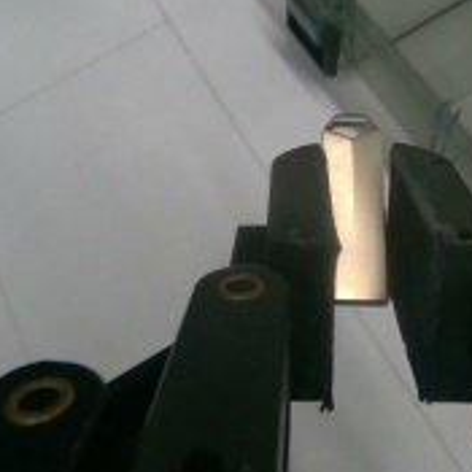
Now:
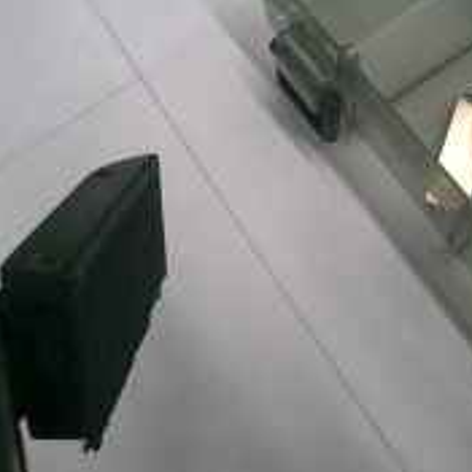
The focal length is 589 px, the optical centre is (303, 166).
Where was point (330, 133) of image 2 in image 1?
[330, 66]
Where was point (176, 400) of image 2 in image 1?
[186, 285]
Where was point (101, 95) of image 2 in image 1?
[132, 34]
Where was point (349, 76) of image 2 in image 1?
[347, 9]
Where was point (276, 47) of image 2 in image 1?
out of view
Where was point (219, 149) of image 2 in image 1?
[234, 82]
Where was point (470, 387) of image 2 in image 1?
hidden
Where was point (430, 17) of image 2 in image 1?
out of view
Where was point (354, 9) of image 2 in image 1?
out of view
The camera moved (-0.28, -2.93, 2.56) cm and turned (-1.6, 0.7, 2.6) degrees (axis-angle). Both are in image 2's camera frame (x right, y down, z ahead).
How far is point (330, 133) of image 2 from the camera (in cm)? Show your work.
Match in image 1: (330, 66)
Lens distortion: small
Corrected for the turn = (330, 66) rotated by (1.6, -0.7, -2.6) degrees = (318, 48)
Disparity in y = 48 − 133 = -85 px
Pixels from centre = 48 − 166 = -118 px
Depth = (focal length × move down − pixels from centre × move ahead) / disparity = (589 × (-2.93) − (-118) × 2.56) / (-85) = (-1725.77 − (-302.08)) / (-85) = -1423.69 / (-85) = 16.7 cm
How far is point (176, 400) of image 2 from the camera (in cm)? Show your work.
Match in image 1: (186, 285)
Lens distortion: small
Corrected for the turn = (186, 285) rotated by (1.6, -0.7, -2.6) degrees = (184, 274)
Disparity in y = 274 − 400 = -126 px
Pixels from centre = 274 − 166 = 108 px
Depth = (focal length × move down − pixels from centre × move ahead) / disparity = (589 × (-2.93) − 108 × 2.56) / (-126) = (-1725.77 − 276.48) / (-126) = -2002.25 / (-126) = 15.9 cm
